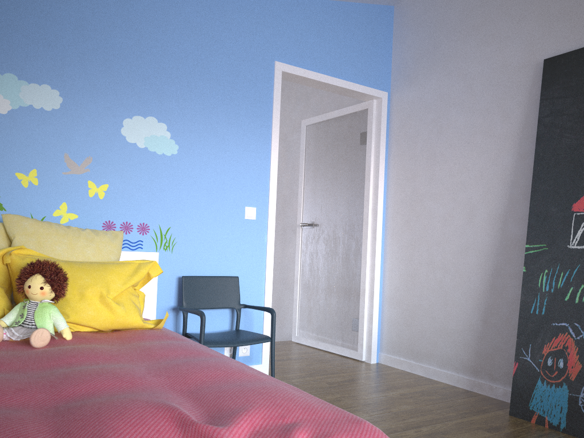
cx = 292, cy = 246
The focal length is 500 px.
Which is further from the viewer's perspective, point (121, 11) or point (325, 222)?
point (325, 222)

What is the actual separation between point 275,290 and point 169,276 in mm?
2392

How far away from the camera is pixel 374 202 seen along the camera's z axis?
13.0ft

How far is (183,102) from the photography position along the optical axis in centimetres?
308

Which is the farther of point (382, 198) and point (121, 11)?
point (382, 198)

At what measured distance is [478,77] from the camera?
3307mm

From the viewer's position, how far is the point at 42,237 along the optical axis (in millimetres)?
2371

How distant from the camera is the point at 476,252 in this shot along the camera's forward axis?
327 centimetres

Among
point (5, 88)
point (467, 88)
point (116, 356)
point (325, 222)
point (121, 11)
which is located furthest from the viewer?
point (325, 222)

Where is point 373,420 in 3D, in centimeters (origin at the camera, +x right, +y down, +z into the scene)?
(42, 89, 259)

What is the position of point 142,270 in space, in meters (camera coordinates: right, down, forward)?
(-0.69, 0.11, 2.34)

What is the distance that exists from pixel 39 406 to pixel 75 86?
2.06 m

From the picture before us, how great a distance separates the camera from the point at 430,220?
142 inches

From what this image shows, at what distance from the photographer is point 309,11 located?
3.57 meters

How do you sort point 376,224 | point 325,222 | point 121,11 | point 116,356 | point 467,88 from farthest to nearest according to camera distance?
point 325,222 → point 376,224 → point 467,88 → point 121,11 → point 116,356

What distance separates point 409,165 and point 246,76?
138 centimetres

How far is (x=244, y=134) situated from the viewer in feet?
10.8

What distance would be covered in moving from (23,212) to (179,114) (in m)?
1.04

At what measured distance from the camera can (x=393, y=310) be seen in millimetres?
3871

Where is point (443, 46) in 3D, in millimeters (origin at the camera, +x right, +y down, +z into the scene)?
(1070, -1415, 3567)

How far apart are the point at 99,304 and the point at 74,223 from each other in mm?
817

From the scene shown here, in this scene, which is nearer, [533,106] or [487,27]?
[533,106]

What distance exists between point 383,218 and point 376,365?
1145 mm
